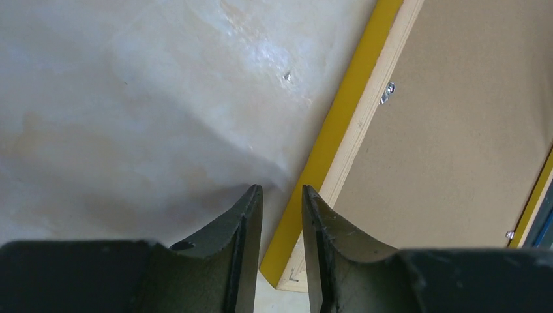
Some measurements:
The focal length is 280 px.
[request] depth from camera for pixel (184, 122)
A) 126mm B) 78mm
[reply] A
[request] What distance separates pixel (159, 177) from the camera?
A) 360mm B) 126mm C) 75mm D) 213mm
[reply] B
[request] How much extra distance from the camera does pixel (404, 214) have compared with pixel (139, 32)?
A) 11mm B) 51mm C) 23mm D) 109mm
[reply] D
[request] If I drew a straight line from pixel (261, 100) to pixel (66, 41), how long would it be?
A) 500mm B) 273mm C) 149mm D) 81mm
[reply] D
[request] What's the z-distance of pixel (485, 98) from the camera?
A) 239mm B) 149mm
[reply] A
[request] Give an estimate of the distance between pixel (485, 98) and pixel (184, 122).
A) 485mm B) 249mm C) 128mm D) 66mm
[reply] B
